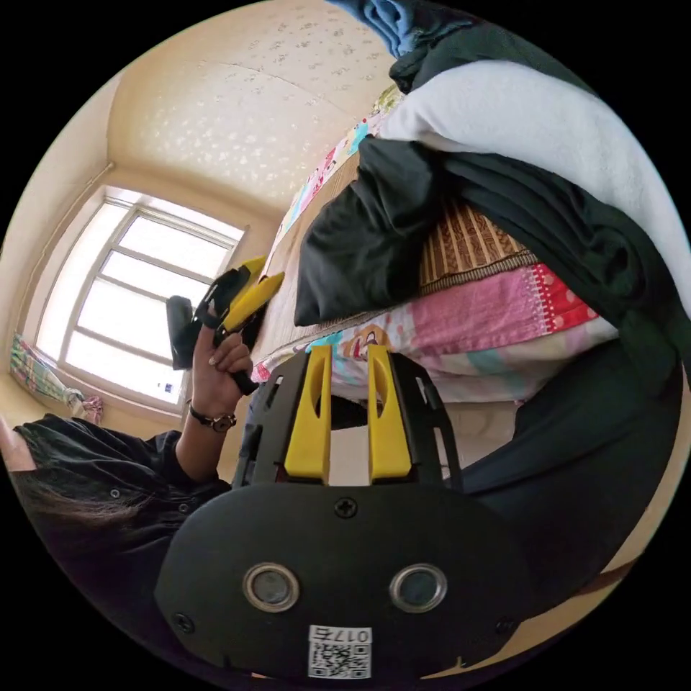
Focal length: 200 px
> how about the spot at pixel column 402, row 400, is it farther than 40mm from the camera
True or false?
true
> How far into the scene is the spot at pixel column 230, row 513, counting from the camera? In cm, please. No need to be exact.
4cm
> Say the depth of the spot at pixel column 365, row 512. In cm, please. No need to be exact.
4cm
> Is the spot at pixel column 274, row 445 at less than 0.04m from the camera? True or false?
false
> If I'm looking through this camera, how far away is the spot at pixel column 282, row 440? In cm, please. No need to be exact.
7cm
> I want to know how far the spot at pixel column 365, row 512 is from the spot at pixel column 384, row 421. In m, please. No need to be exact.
0.04m
